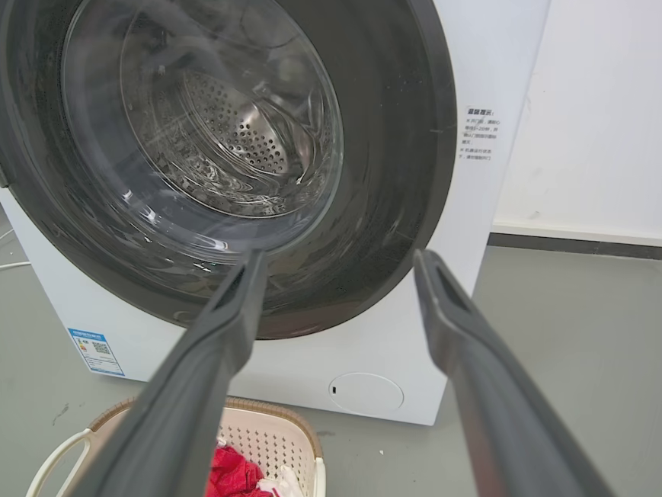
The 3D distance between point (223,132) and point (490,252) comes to 835 mm.
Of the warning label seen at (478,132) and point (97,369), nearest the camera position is the warning label seen at (478,132).
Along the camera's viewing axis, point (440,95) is 279 mm out.
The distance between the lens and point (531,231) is 1025 mm.
